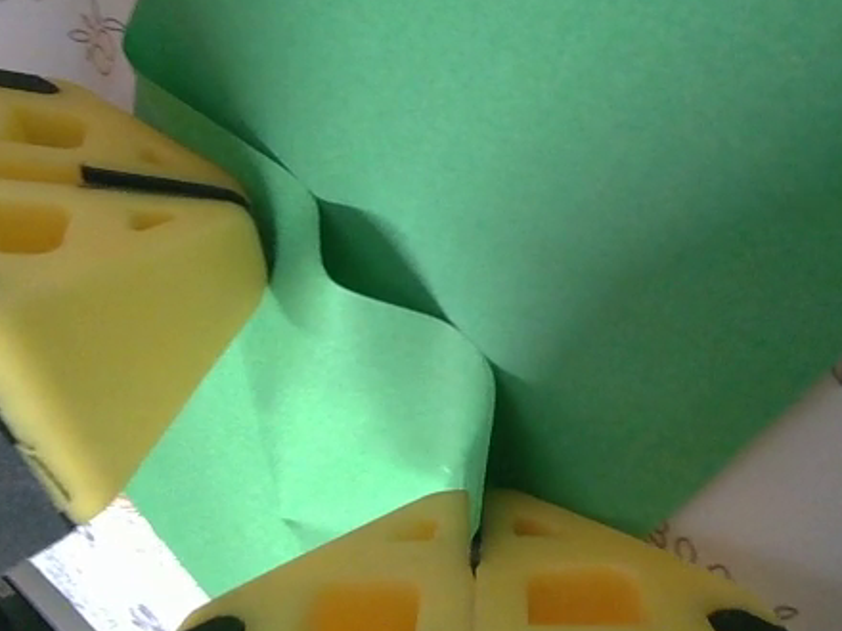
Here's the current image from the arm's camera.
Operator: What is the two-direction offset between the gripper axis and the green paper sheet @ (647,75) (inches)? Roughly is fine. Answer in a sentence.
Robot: Centering the claw on the green paper sheet @ (647,75) means moving it 1 inch right and 2 inches up.
